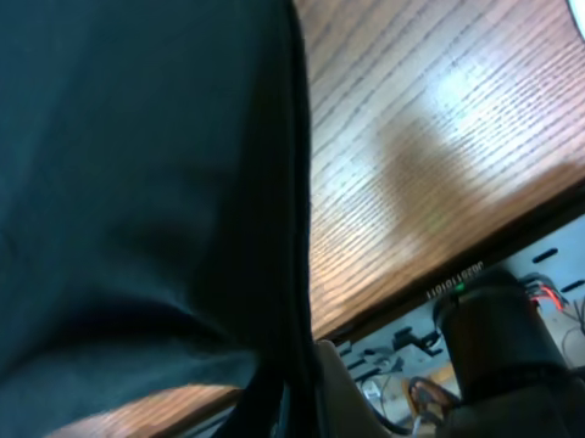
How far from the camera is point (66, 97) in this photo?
23.4 cm

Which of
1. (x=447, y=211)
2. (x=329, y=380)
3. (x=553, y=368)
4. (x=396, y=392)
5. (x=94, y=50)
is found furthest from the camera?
(x=396, y=392)

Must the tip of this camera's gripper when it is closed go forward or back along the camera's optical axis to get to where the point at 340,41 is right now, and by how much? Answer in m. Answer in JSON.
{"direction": "forward", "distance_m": 0.102}

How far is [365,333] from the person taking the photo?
0.317m

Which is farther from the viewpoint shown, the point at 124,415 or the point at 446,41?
the point at 124,415

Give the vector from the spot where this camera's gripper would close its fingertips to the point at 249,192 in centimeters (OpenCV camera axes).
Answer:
(-2.8, -5.0, 14.8)

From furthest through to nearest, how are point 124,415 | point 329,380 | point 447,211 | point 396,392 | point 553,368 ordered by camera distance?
1. point 124,415
2. point 396,392
3. point 447,211
4. point 553,368
5. point 329,380

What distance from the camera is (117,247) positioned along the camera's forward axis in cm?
27.9

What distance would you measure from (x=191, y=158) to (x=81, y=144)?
0.235 feet

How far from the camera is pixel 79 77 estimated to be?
226 millimetres

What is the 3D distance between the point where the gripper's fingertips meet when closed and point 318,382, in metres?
0.026

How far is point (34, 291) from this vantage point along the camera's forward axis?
30.6 centimetres

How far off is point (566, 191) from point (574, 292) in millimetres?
73

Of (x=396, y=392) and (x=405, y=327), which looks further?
(x=396, y=392)

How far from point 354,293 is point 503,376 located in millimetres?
135

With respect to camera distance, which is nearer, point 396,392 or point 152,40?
point 152,40

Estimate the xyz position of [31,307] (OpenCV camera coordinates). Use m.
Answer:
(-0.206, 0.070, 0.314)

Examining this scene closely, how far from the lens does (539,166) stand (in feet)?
0.771

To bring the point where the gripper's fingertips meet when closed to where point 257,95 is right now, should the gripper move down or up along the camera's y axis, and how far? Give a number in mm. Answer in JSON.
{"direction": "up", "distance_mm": 102}

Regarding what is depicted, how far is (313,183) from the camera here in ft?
0.817

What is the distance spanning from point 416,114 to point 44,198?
247mm

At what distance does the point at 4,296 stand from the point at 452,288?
336mm

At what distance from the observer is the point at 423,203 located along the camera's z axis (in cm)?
25.6

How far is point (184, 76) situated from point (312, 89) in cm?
7.1

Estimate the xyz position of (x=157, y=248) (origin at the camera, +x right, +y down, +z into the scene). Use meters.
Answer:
(-0.092, 0.021, 0.274)

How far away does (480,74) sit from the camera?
20.3 centimetres

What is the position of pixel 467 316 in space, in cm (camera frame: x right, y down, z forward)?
(10.7, 6.0, 23.9)
